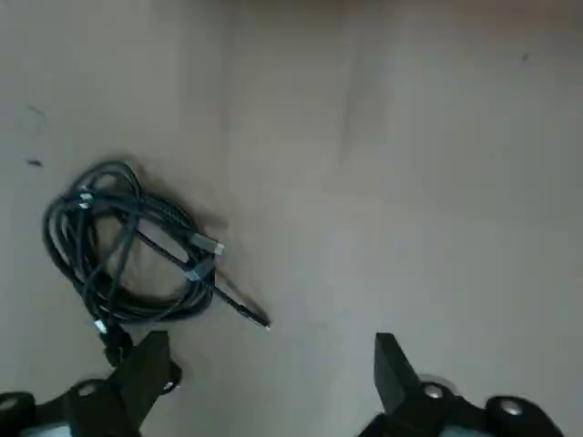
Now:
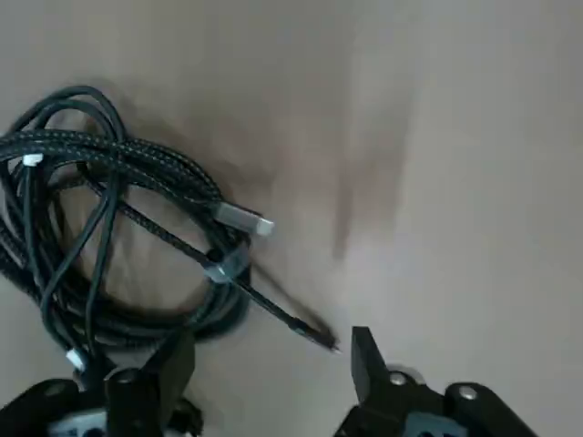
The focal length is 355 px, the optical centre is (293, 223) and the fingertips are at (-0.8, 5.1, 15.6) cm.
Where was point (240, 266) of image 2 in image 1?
[205, 271]
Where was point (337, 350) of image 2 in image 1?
[268, 327]
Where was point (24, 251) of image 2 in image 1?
[74, 257]
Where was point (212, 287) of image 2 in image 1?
[189, 283]
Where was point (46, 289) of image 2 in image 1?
[86, 282]
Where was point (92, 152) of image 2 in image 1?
[120, 202]
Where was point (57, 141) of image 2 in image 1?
[100, 195]
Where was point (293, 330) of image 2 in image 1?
[240, 313]
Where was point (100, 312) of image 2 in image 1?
[117, 298]
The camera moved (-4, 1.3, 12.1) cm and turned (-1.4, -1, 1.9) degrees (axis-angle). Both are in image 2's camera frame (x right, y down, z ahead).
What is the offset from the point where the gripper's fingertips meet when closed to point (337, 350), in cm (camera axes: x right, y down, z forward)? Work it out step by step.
Same point in image 1: (268, 327)
Lens distortion: small
With the camera's turn undone = (268, 327) rotated by (1.4, 1, -1.9) degrees = (278, 318)
Parallax in x = 278 − 337 = -59 px
Pixels from centre = 278 − 293 = -15 px
Depth = (focal length × move right − pixels from centre × move ahead) / parallax = (355 × (-4) − (-15) × 12.1) / (-59) = (-1420 − (-181.5)) / (-59) = -1238.5 / (-59) = 21.0 cm
Right of the camera = (x − centre x) × depth / focal length = (337 − 293) × 21.0 / 355 = 2.6 cm
Down from the camera = (y − centre y) × depth / focal length = (350 − 223) × 21.0 / 355 = 7.5 cm
Offset = (right, down, depth) − fingertips = (2.6, 7.5, 21.0) − (-0.8, 5.1, 15.6) = (3.4, 2.4, 5.4) cm
Between the fingers? no
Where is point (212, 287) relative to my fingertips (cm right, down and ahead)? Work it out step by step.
Same point in image 1: (189, 283)
Lens distortion: small
With the camera's turn undone = (189, 283) rotated by (1.4, 1, -1.9) degrees = (198, 277)
Parallax in x = 198 − 212 = -14 px
Pixels from centre = 198 − 293 = -95 px
Depth = (focal length × move right − pixels from centre × move ahead) / parallax = (355 × (-4) − (-95) × 12.1) / (-14) = (-1420 − (-1149.5)) / (-14) = -270.5 / (-14) = 19.3 cm
Right of the camera = (x − centre x) × depth / focal length = (212 − 293) × 19.3 / 355 = -4.4 cm
Down from the camera = (y − centre y) × depth / focal length = (287 − 223) × 19.3 / 355 = 3.5 cm
Offset = (right, down, depth) − fingertips = (-4.4, 3.5, 19.3) − (-0.8, 5.1, 15.6) = (-3.6, -1.6, 3.7) cm
Between the fingers? no
